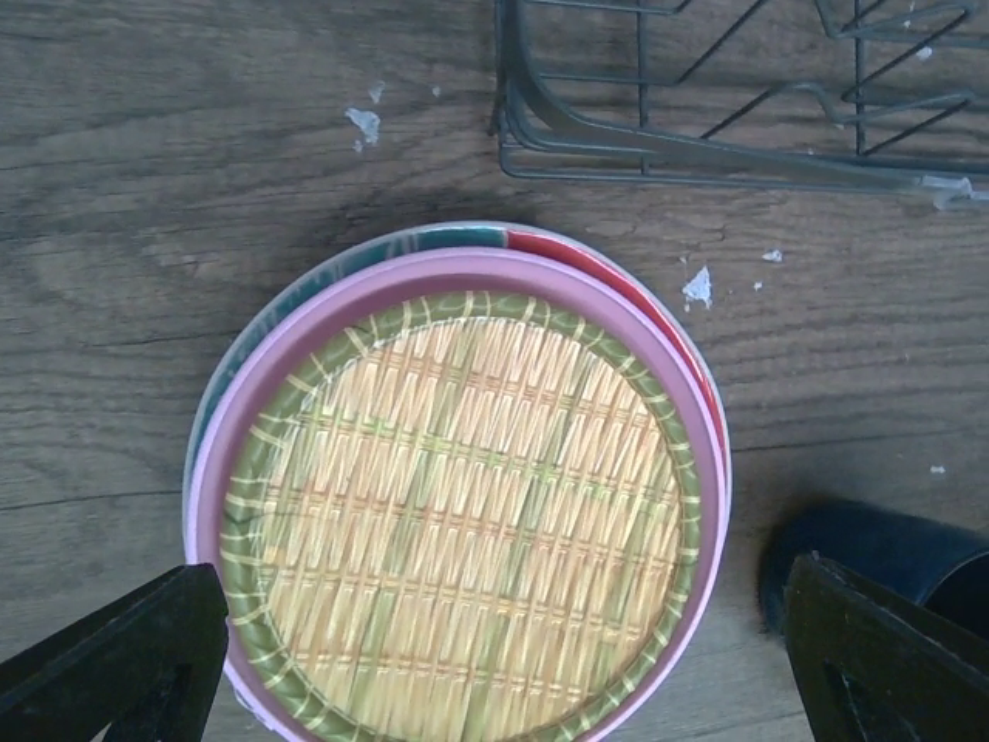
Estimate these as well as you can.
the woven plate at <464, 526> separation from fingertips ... 0.140 m
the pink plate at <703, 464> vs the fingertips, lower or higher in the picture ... Higher
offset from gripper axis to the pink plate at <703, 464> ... Right 0.081 m / down 0.062 m
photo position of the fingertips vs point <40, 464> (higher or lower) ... Lower
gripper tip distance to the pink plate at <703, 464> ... 0.168 m
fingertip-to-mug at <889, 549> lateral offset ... Right 0.156 m
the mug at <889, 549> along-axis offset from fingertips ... 0.119 m
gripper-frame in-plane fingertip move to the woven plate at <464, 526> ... Left 0.015 m / down 0.079 m
